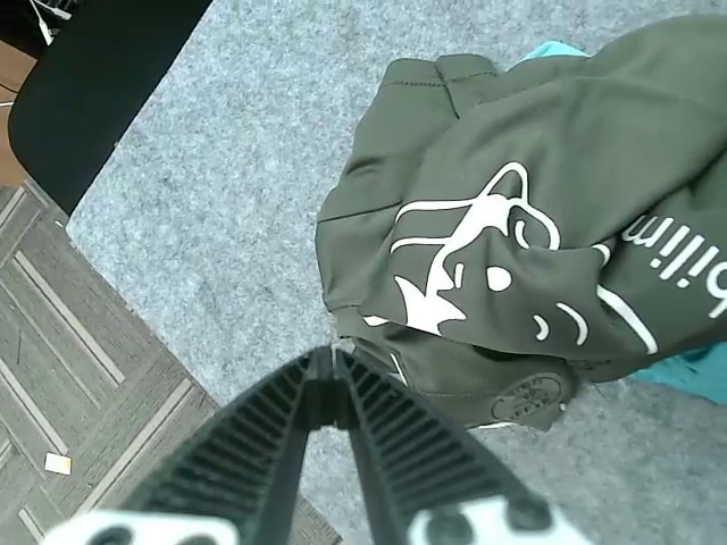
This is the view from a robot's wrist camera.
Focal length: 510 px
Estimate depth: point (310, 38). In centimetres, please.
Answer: 32.4 cm
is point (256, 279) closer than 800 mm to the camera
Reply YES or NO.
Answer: YES
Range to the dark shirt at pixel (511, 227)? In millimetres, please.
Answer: 195 mm
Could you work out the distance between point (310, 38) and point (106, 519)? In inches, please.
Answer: 12.3 in
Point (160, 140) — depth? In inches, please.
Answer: 14.0 in
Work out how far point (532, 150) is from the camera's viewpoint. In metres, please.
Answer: 0.207 m
